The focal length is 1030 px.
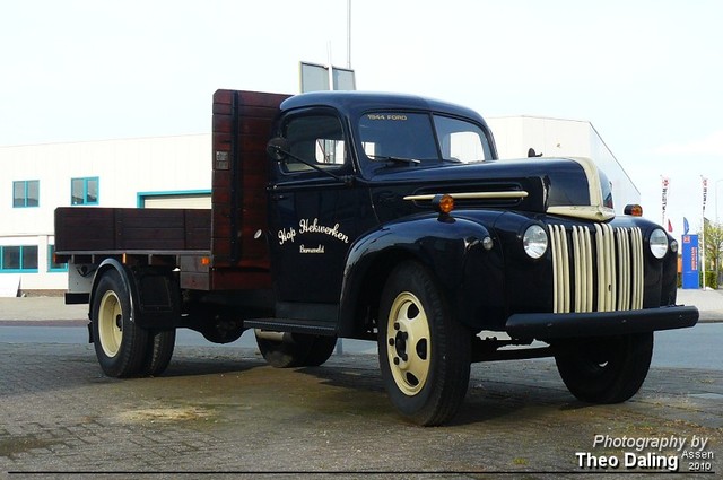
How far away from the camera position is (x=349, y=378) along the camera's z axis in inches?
370

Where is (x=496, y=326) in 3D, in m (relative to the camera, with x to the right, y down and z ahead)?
(0.80, 0.51, 6.09)

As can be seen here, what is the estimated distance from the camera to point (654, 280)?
6.77m

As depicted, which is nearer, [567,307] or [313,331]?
[567,307]

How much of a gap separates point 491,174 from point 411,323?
3.79 ft

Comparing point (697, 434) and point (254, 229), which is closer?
point (697, 434)

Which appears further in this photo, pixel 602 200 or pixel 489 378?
pixel 489 378

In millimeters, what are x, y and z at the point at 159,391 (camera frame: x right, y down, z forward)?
(-1676, 1258, 8562)

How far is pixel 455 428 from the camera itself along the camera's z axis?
20.8 feet

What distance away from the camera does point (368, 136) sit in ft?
25.7

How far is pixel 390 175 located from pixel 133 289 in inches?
124

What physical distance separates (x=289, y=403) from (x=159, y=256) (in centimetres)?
241

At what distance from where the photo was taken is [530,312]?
6.17 m

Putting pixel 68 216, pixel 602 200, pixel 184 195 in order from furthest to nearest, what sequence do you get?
1. pixel 184 195
2. pixel 68 216
3. pixel 602 200

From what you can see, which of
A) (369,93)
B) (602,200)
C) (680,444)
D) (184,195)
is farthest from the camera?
(184,195)

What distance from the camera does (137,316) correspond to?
9.27 metres

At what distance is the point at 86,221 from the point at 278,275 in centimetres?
319

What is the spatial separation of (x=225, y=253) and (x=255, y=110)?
1222 mm

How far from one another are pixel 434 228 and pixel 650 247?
1.50 m

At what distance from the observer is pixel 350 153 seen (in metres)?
7.73

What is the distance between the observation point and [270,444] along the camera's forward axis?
5.89 meters

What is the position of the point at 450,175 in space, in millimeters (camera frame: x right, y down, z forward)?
(602, -437, 6996)

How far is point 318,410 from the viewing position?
23.9 feet
